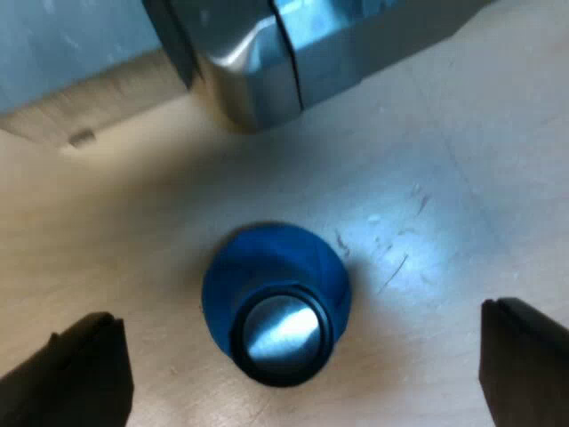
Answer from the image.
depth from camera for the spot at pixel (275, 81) about 0.151 m
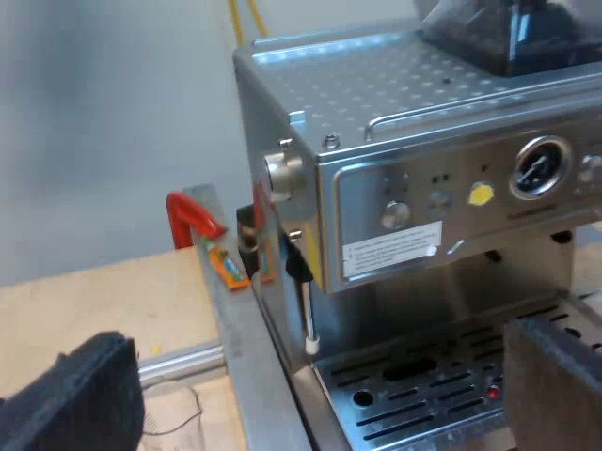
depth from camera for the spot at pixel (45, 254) about 1.208 m
